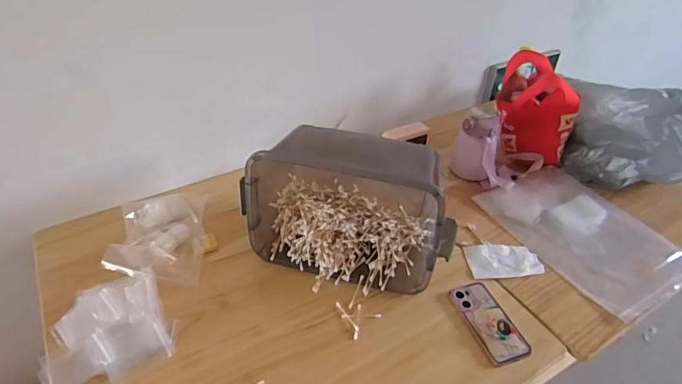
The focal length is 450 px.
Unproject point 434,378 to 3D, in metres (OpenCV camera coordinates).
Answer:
(0.158, 0.317, 0.765)

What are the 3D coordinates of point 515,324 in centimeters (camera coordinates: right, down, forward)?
(32.3, 24.5, 83.3)

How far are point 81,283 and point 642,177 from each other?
1.369 meters

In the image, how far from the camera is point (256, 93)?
43.50 inches

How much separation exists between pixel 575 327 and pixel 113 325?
83.6cm

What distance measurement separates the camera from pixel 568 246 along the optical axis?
1.018 metres

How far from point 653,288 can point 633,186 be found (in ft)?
1.415

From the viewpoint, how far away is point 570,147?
50.94 inches

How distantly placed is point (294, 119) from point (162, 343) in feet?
2.072

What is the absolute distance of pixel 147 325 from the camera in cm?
79.1

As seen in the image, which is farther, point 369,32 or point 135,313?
point 369,32

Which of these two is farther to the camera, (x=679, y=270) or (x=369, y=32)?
(x=369, y=32)

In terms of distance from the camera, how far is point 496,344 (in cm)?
79.0

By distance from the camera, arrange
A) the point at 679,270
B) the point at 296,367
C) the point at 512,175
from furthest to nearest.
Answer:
1. the point at 512,175
2. the point at 679,270
3. the point at 296,367

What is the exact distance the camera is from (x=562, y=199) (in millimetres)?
1113

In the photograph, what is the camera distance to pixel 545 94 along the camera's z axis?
118.3 cm

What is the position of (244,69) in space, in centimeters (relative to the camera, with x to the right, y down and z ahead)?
(-23.4, -29.8, 108.6)

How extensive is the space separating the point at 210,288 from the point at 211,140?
375mm

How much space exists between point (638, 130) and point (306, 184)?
33.41 inches

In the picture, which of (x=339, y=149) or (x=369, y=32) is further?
(x=369, y=32)

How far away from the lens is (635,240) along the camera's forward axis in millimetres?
1055

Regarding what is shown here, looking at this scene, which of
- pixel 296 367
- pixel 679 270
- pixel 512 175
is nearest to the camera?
pixel 296 367

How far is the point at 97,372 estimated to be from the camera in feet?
2.400
